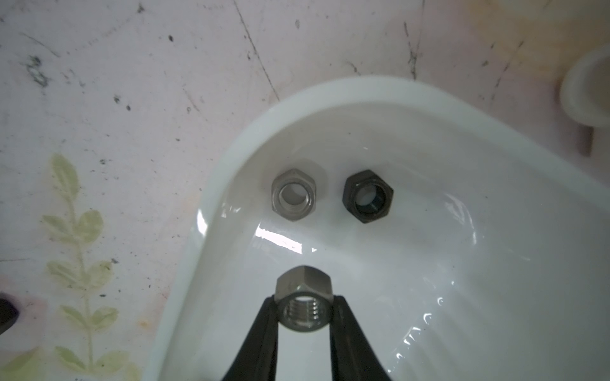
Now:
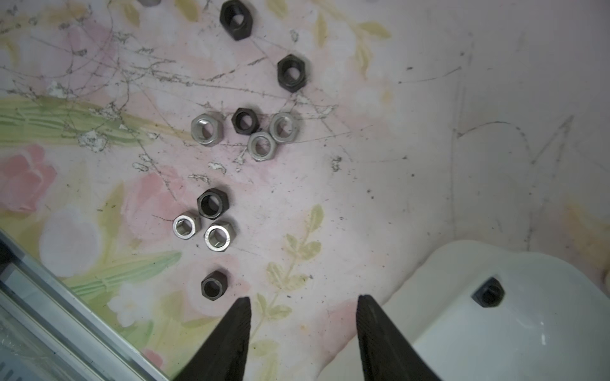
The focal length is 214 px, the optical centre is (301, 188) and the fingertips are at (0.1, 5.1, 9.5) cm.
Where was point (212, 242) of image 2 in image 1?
out of view
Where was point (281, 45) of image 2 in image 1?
out of view
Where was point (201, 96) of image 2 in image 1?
out of view
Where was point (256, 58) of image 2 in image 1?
out of view
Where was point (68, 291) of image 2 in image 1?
out of view
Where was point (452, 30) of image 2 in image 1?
out of view
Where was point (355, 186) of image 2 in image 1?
[90, 99]
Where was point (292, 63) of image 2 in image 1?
out of view
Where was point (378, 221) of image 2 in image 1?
[160, 144]
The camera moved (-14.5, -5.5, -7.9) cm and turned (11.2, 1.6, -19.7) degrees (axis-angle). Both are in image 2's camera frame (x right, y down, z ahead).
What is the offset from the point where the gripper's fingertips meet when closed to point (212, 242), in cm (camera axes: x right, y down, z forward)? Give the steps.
Same point in image 1: out of view, so can't triangulate
Depth: about 19.4 cm
Right of the camera: about -8.1 cm
Down from the camera: about 4.6 cm
Offset = (right, down, depth) - fingertips = (-8.1, 4.6, 19.4) - (0.1, 5.1, 9.5) = (-8.2, -0.5, 9.9) cm
Between the fingers? no
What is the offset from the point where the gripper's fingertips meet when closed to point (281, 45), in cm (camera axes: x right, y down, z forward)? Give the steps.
Same point in image 1: out of view, so can't triangulate
Depth: about 18.8 cm
Right of the camera: about -1.7 cm
Down from the camera: about -11.7 cm
Offset = (right, down, depth) - fingertips = (-1.7, -11.7, 18.8) - (0.1, 5.1, 9.5) = (-1.8, -16.8, 9.3) cm
Between the fingers? no
